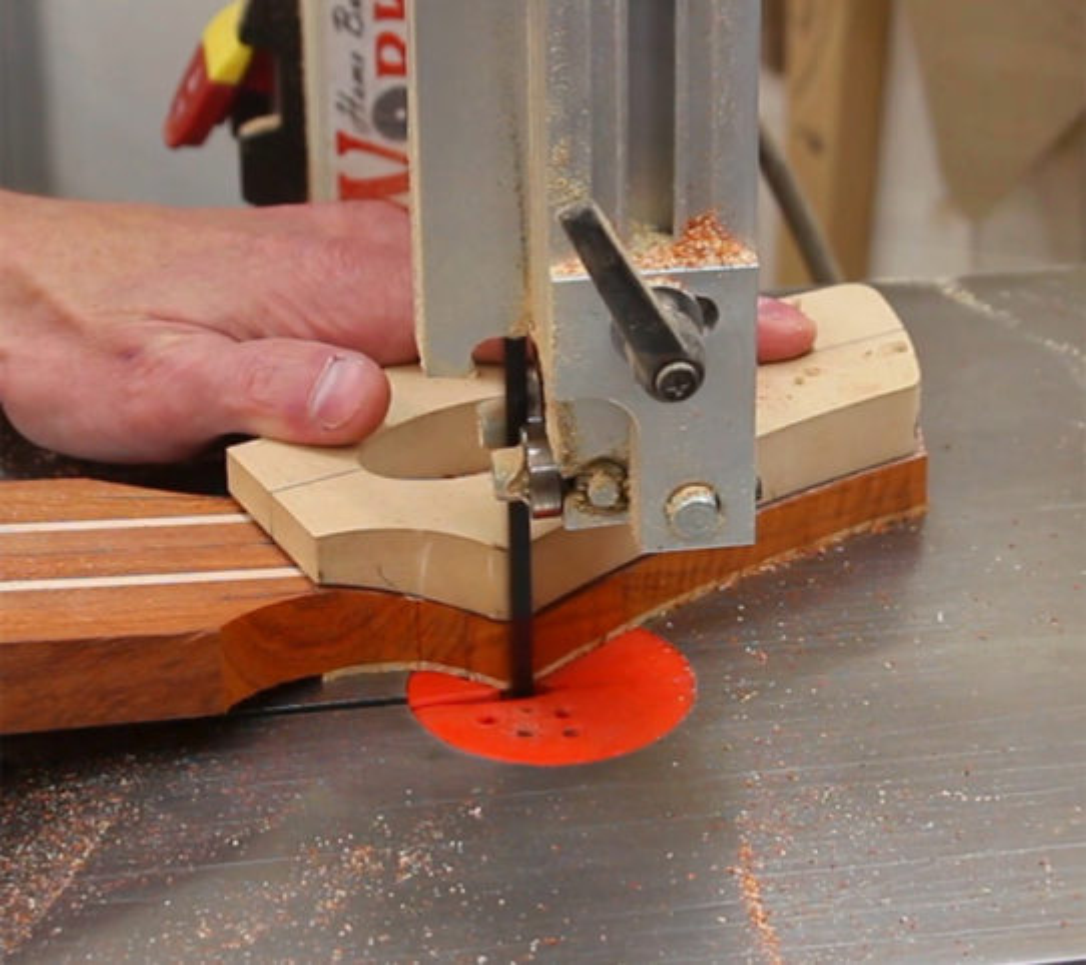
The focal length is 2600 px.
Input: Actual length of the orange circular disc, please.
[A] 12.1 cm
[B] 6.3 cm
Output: B
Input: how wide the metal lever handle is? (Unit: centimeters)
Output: 1.4 cm
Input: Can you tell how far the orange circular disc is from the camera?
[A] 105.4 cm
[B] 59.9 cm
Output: B
